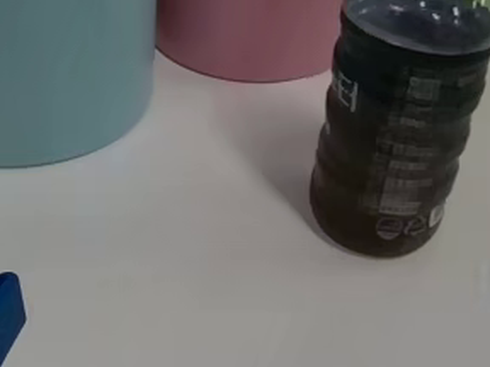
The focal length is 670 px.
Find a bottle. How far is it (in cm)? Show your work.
Pixel: (415, 45)
Edge pixels: (340, 34), (484, 77)
Apparent size = √((484 − 340)² + (77 − 34)²) = 150 px
Real size ≈ 6.2 cm
Distance from the camera = focal length × real size ÷ apparent size = 670 × 6.2 ÷ 150 = 27.7 cm
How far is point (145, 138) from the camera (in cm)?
38.9
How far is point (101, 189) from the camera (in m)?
0.350
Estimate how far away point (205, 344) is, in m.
0.277
